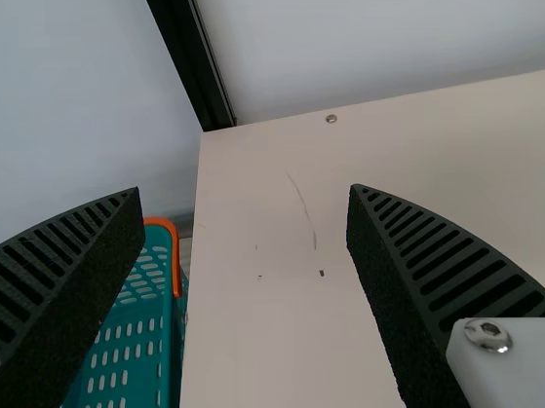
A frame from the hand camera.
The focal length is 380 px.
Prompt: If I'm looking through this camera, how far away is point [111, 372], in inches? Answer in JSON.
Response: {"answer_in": 22.4}

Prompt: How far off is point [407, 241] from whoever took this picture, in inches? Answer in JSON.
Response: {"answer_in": 3.9}

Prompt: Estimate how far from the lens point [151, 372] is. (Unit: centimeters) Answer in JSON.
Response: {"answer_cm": 55.8}

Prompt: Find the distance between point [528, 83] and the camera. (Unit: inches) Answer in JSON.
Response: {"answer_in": 17.8}

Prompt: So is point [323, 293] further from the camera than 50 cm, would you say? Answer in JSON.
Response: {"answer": false}

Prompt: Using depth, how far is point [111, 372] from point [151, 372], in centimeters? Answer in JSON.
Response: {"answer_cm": 6.5}

